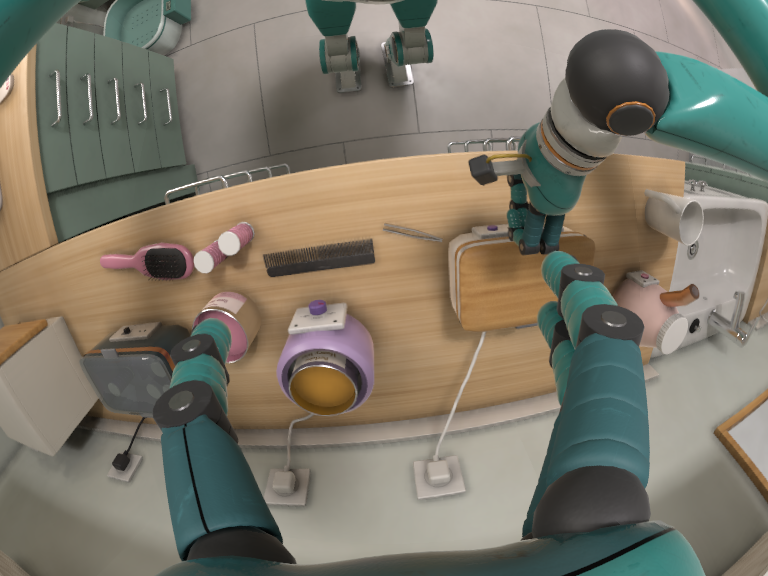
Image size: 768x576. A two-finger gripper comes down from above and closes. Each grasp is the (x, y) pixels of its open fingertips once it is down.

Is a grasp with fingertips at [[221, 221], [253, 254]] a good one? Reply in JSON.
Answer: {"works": true}

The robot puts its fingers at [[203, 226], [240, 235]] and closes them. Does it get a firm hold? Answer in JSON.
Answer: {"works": false, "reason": "finger_hits_object"}

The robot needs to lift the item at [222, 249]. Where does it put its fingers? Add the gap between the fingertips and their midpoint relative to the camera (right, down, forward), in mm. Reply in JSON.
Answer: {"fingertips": [[227, 222], [247, 253]], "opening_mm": 55, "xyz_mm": [-215, -73, 443]}

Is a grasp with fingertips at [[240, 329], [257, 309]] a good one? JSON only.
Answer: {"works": true}

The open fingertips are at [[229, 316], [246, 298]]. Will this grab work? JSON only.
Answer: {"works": true}

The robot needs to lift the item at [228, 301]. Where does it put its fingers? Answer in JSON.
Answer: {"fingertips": [[238, 329], [265, 321]]}

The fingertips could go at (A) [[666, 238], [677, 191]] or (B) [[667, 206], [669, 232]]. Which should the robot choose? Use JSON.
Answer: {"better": "A", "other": "too_narrow"}

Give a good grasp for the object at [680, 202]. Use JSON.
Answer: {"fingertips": [[665, 239], [674, 191]]}

